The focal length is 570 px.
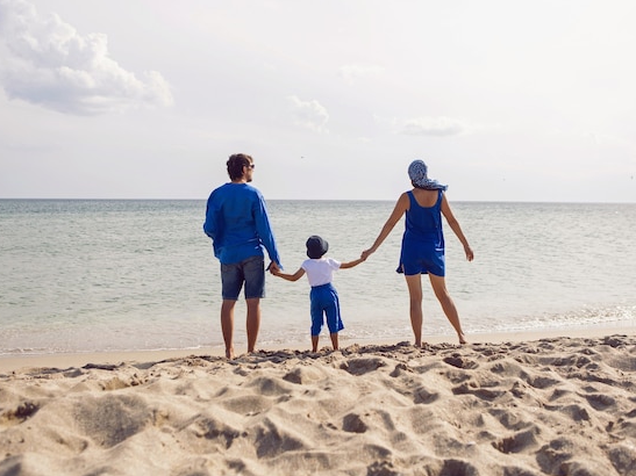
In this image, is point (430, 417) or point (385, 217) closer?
point (430, 417)

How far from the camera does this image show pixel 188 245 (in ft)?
66.3

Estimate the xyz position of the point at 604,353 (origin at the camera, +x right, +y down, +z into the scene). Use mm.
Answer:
(2494, 1009, 4909)

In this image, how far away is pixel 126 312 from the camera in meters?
9.16

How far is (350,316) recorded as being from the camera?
9055mm

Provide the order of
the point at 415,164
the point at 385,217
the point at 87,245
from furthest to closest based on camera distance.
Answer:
the point at 385,217 → the point at 87,245 → the point at 415,164

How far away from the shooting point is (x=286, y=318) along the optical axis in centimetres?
883

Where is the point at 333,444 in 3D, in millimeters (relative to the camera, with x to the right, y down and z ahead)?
(82, 1110, 3061)

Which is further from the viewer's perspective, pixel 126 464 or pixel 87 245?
pixel 87 245

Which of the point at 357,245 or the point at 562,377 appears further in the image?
the point at 357,245

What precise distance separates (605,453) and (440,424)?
865 millimetres

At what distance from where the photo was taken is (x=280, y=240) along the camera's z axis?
2415 centimetres

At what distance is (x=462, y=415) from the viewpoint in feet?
11.4

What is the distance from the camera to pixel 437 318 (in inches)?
345

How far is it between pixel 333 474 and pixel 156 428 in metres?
1.04

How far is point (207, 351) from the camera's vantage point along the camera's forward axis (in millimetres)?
6899

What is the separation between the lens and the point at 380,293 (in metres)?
10.8

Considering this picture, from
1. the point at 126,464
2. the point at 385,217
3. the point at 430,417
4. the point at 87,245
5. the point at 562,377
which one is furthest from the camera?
the point at 385,217

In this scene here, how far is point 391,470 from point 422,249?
10.0 feet

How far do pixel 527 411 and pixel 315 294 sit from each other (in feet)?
8.38

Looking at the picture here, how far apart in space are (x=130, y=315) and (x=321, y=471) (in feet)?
22.6

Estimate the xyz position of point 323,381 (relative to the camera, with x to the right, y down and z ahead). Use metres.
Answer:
(0.04, 1.02, 4.05)

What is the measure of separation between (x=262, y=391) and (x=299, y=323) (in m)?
4.74
